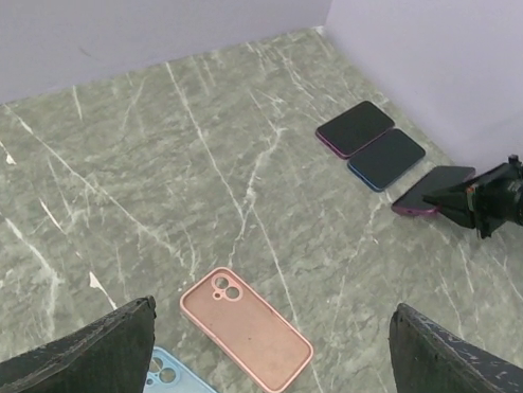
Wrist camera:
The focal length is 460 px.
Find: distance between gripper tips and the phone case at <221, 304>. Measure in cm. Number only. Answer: 38.4
